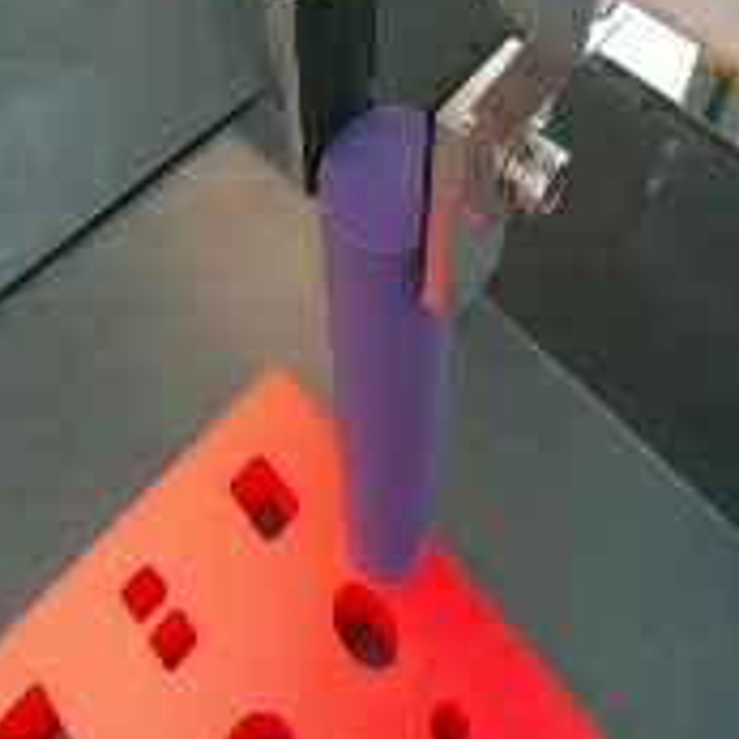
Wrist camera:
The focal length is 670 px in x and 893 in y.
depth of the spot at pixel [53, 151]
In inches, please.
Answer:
19.1 inches
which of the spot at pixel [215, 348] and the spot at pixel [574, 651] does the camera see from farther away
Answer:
the spot at pixel [215, 348]
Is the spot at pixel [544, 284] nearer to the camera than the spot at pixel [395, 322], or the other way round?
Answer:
the spot at pixel [395, 322]
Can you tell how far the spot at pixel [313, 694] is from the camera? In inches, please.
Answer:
12.4 inches
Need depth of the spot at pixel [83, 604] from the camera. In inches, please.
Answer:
13.0 inches
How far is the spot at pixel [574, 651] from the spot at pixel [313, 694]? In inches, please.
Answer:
6.1 inches
